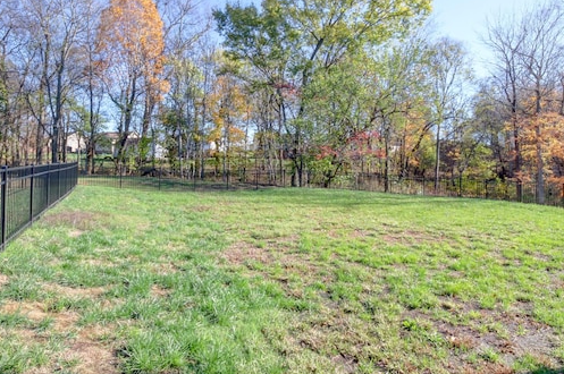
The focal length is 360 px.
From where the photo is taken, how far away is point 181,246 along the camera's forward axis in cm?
544

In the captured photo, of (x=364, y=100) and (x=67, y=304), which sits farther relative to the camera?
(x=364, y=100)

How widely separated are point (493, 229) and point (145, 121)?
922 inches

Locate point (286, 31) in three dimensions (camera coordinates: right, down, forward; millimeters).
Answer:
(223, -7937, 17803)

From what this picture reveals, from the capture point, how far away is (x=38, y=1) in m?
18.8

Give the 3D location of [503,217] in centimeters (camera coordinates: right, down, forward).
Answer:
(556, 74, 916)

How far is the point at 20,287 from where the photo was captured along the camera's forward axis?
3.25m

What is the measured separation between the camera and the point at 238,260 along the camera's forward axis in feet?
16.1

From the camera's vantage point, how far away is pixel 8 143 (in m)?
25.1

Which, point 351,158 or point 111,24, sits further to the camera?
point 111,24

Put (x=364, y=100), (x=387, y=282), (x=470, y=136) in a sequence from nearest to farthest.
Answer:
(x=387, y=282), (x=364, y=100), (x=470, y=136)

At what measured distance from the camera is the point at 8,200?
4.54 meters

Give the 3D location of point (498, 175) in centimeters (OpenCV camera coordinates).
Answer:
(1624, -93, 2717)

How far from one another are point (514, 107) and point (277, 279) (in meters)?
23.1

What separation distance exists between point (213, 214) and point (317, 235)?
10.3 ft

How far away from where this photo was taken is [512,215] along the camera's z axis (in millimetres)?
9392

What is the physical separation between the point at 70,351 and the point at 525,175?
25.3 metres

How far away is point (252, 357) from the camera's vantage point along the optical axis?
2.47 metres

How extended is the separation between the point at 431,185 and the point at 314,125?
25.5ft

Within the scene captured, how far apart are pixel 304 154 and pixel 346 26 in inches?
269

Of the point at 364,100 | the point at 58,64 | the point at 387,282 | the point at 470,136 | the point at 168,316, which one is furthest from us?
the point at 470,136

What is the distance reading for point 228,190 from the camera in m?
15.6

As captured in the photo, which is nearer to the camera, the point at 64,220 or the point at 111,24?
the point at 64,220
